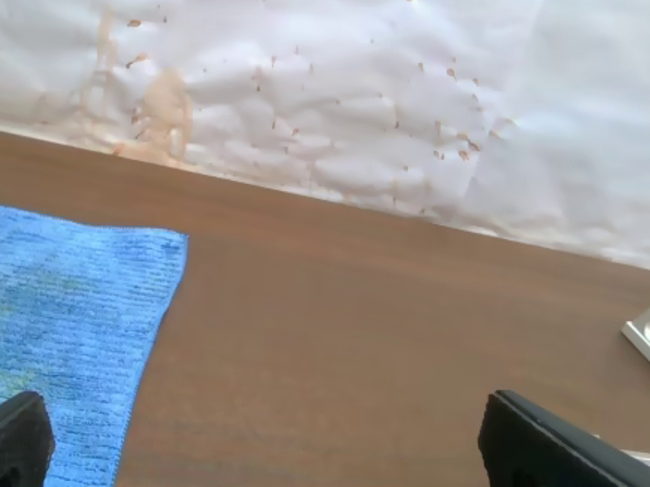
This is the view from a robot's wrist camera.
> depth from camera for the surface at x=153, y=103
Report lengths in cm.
56 centimeters.
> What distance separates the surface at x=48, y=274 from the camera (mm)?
About 353 millimeters.
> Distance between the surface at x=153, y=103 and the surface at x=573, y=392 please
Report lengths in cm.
Around 52 centimeters.
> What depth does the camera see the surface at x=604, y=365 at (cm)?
Maybe 48 centimeters.
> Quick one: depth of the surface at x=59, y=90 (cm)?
The surface at x=59, y=90 sits about 54 centimeters away.
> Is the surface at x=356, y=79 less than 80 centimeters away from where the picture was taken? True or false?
true
